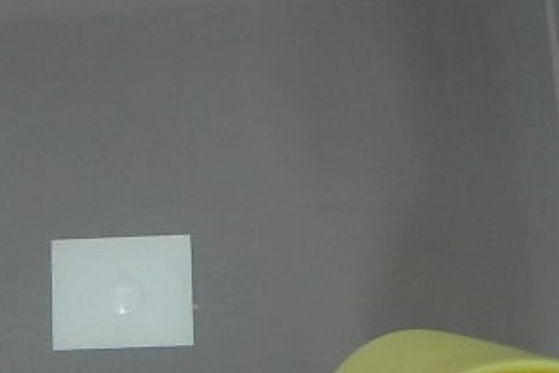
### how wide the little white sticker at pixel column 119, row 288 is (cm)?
4.5

